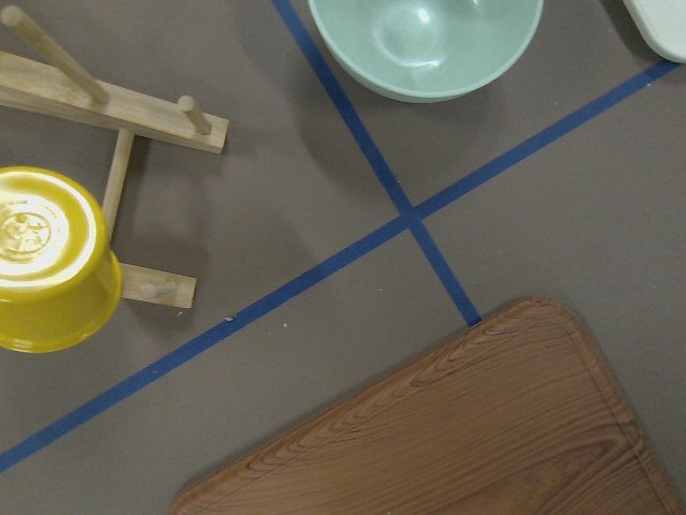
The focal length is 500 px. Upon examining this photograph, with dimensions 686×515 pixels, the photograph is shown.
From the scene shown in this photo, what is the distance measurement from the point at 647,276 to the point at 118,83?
36.9 centimetres

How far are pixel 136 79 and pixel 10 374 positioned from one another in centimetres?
20.1

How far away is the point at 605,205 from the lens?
1.094 ft

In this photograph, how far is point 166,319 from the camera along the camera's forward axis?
12.36 inches

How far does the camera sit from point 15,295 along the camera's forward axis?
7.97 inches

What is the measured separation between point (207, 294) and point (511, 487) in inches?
8.89

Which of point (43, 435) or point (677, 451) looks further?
point (677, 451)

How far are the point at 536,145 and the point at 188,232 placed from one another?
236 mm

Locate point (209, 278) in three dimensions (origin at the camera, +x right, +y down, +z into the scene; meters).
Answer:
(-0.085, 0.012, 0.316)

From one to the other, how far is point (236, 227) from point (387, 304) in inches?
4.28

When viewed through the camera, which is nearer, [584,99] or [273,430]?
[273,430]

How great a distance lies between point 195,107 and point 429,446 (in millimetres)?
240

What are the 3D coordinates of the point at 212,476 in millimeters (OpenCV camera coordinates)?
(-80, 134, 307)

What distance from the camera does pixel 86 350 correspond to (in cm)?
31.0

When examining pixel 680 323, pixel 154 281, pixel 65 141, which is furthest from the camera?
pixel 680 323

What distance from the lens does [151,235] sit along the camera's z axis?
0.315m

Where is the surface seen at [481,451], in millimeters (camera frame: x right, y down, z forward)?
(86, 119, 309)

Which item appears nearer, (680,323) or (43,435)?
(43,435)

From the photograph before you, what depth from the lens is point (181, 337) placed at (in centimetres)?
31.4

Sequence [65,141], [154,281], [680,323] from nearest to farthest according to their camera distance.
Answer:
[154,281] < [65,141] < [680,323]

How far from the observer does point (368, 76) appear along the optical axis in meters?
0.270

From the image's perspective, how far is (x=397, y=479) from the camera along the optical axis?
30.6 centimetres

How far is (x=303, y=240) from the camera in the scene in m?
0.321
